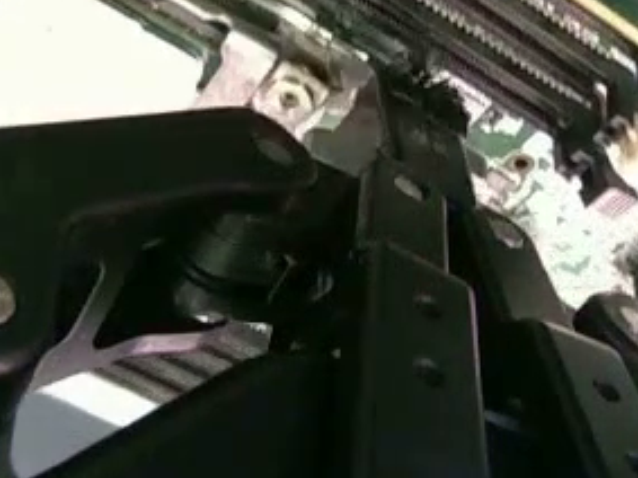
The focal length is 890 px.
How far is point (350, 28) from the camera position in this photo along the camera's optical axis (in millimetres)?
152

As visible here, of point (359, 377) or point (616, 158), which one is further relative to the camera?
point (616, 158)

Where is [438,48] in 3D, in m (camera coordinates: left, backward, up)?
(-0.020, -0.150, 0.033)

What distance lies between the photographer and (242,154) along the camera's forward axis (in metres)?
0.108

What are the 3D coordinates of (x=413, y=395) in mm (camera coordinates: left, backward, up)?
(-8, -80, -14)

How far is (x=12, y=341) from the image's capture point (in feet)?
0.233

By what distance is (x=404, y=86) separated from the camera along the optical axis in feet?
0.490

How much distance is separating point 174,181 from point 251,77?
0.062m

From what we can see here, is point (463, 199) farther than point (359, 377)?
Yes

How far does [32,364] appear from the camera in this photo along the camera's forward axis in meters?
0.072

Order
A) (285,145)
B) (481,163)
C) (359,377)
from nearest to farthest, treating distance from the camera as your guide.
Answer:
(359,377) < (285,145) < (481,163)

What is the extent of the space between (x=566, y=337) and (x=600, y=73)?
65 millimetres

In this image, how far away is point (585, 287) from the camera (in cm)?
19.3

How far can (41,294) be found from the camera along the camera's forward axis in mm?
76

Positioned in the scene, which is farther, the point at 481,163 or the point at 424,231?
the point at 481,163

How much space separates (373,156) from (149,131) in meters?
0.038

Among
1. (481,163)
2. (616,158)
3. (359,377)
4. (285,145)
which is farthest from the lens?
(481,163)

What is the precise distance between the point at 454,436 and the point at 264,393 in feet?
0.058

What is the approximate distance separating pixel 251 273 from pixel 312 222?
1.0cm

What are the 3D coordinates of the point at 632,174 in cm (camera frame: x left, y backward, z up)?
(-5.1, -14.4, 1.1)

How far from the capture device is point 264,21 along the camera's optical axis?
151mm

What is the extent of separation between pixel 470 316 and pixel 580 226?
3.55 inches

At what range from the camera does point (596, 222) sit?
0.175 m
